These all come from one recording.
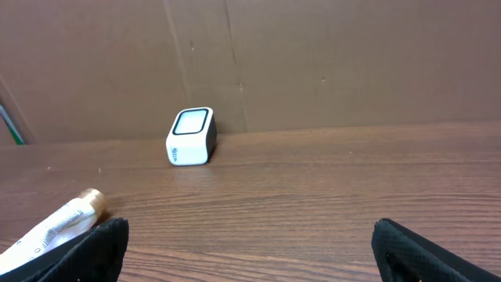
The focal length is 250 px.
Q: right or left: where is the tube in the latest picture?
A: Left.
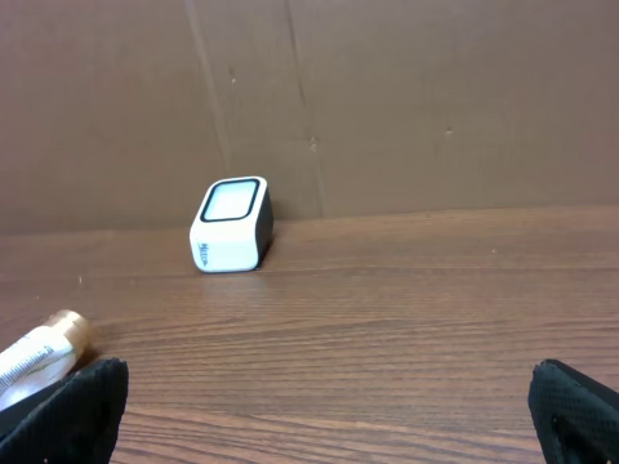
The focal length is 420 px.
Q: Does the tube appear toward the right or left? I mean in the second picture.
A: Left.
